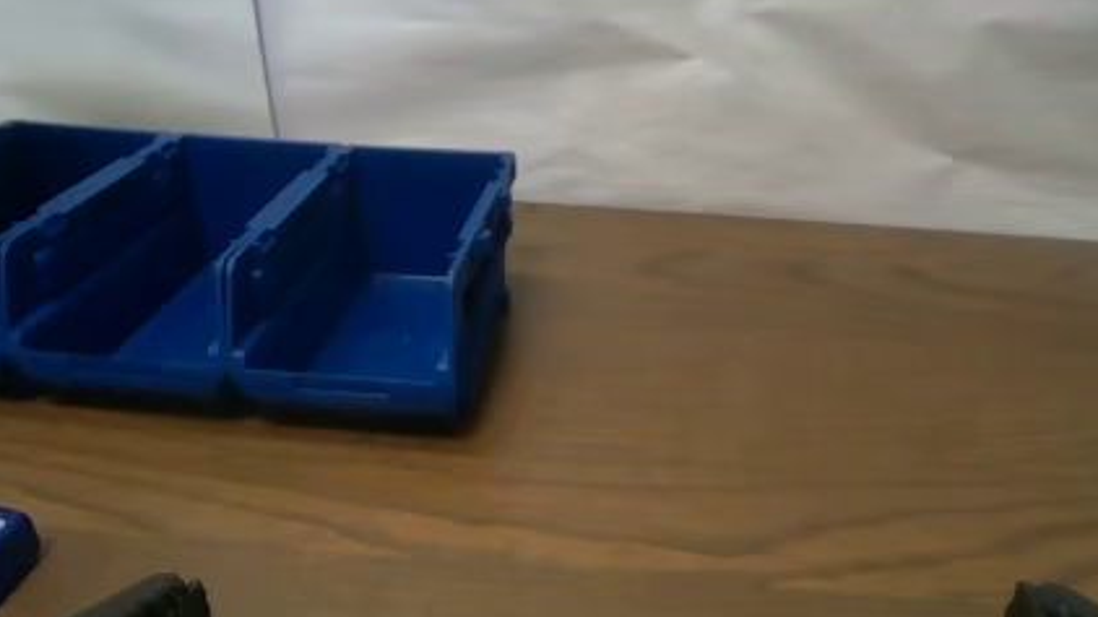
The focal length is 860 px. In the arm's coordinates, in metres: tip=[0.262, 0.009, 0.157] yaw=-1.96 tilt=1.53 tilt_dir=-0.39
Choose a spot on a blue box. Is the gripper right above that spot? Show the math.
Blue box: at (74, 259)
Going straight down, the gripper lands: below the image
Gap right in the image ≈ -0.254 m
Gap up in the image ≈ 0.277 m
Image right, in the arm's axes = (cos(yaw), sin(yaw)) = (cos(-1.96), sin(-1.96)) = (-0.379, -0.925)
Image up, in the arm's axes = (-sin(yaw), cos(yaw)) = (0.925, -0.379)
Move = gap right * image right + gap up * image up = -0.254 * (-0.379, -0.925) + 0.277 * (0.925, -0.379) = (0.352, 0.130) m
Target = tip + move = (0.262, 0.009) + (0.352, 0.130) = (0.614, 0.139) m
Distance to move = sqrt(0.352^2 + 0.130^2) = 0.375 m
Lined up (within 0.02 m)? 0.375 >= 0.02, so no
